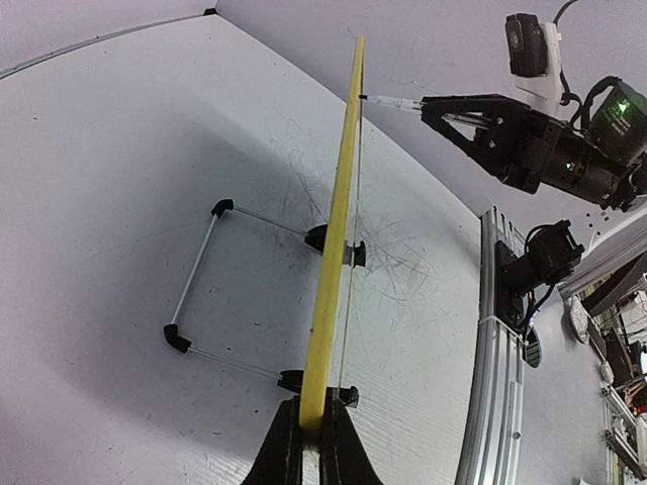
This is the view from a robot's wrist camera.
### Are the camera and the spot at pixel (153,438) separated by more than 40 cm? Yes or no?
no

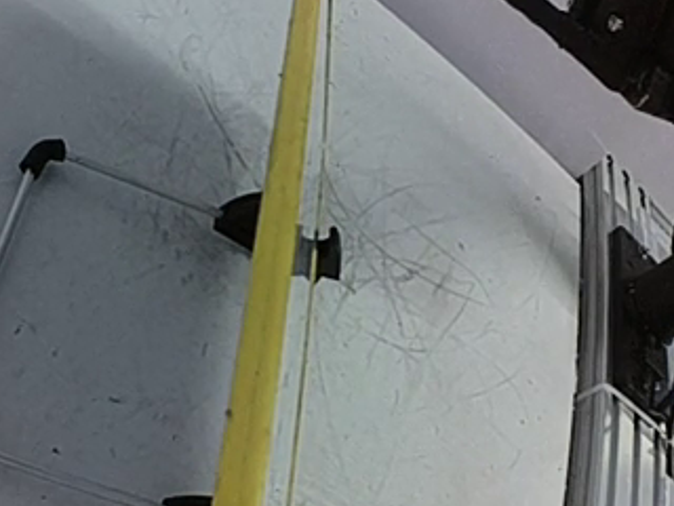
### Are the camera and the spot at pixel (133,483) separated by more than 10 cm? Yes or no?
yes

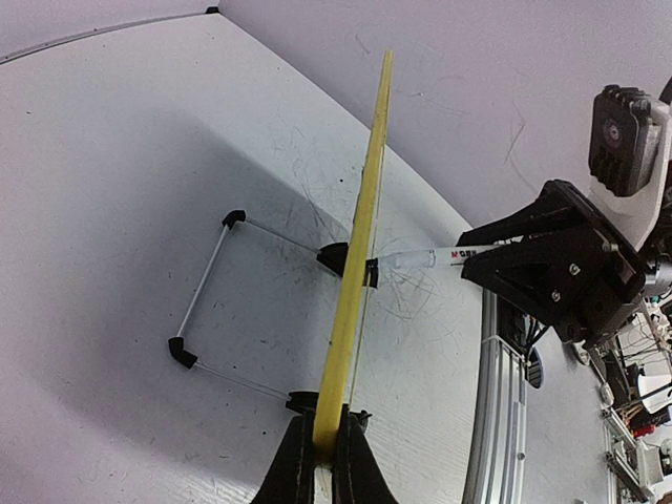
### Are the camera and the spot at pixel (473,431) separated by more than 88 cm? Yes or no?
no

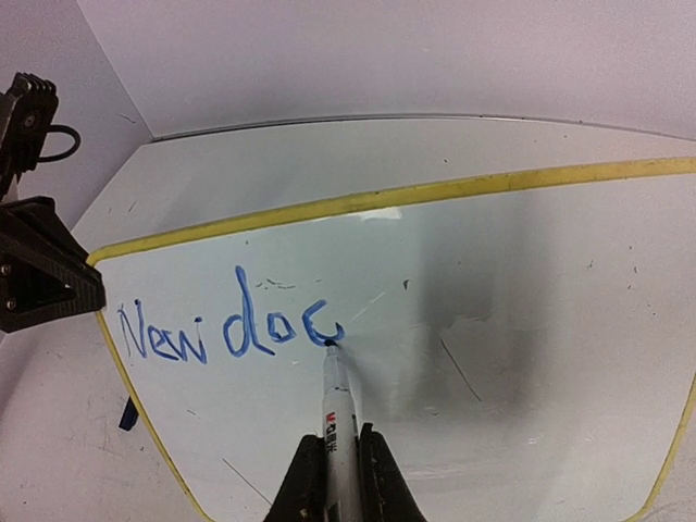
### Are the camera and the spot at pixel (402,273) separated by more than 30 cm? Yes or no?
no

